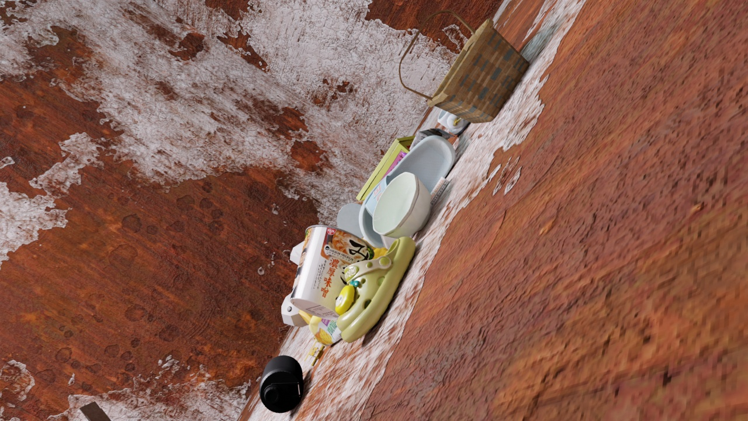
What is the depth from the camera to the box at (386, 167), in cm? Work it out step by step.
Edge pixels: (408, 136), (359, 202)
Actual size across the line of sight ≈ 23.2 cm
Size in the image = √((408 − 359)² + (202 − 136)²) = 82 px
Focal length ≈ 540 px
Depth = focal length × actual size ÷ size in the image = 540 × 23.2 ÷ 82 = 152.8 cm
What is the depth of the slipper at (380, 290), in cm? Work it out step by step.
Edge pixels: (401, 237), (348, 343)
Actual size across the line of sight ≈ 17.9 cm
Size in the image = √((401 − 348)² + (343 − 237)²) = 119 px
Depth = focal length × actual size ÷ size in the image = 540 × 17.9 ÷ 119 = 81.2 cm
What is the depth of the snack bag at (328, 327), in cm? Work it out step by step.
Edge pixels: (304, 320), (387, 249)
Actual size across the line of sight ≈ 20.9 cm
Size in the image = √((387 − 304)² + (320 − 249)²) = 109 px
Depth = focal length × actual size ÷ size in the image = 540 × 20.9 ÷ 109 = 103.5 cm
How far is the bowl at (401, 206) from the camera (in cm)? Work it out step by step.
Edge pixels: (401, 173), (401, 237)
Actual size across the line of sight ≈ 10.8 cm
Size in the image = 237 − 173 = 64 px
Depth = focal length × actual size ÷ size in the image = 540 × 10.8 ÷ 64 = 91.1 cm
